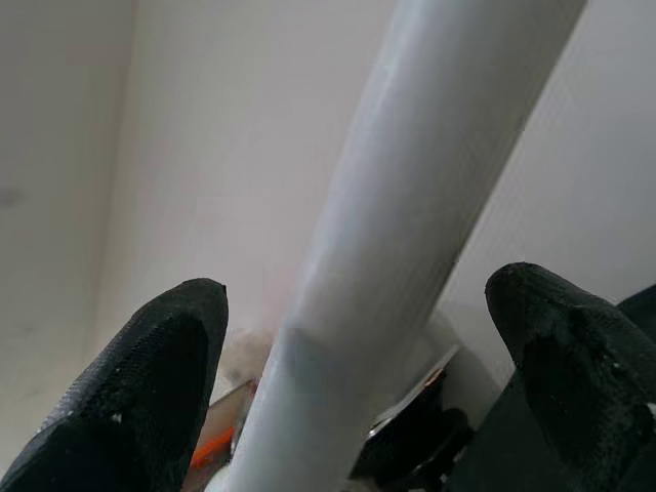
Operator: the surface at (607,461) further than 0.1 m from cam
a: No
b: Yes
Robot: a
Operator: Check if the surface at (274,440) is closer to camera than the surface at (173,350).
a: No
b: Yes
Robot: a
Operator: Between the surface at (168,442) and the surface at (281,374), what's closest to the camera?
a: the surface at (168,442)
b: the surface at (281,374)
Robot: a
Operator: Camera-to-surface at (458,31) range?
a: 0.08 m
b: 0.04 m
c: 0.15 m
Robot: a
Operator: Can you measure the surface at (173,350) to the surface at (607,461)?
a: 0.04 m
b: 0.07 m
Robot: b
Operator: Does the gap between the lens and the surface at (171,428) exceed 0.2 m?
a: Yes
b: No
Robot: b
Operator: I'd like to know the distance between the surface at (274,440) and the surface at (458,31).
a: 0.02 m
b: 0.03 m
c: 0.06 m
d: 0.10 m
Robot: d
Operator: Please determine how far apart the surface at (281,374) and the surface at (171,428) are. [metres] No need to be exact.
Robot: 0.04 m
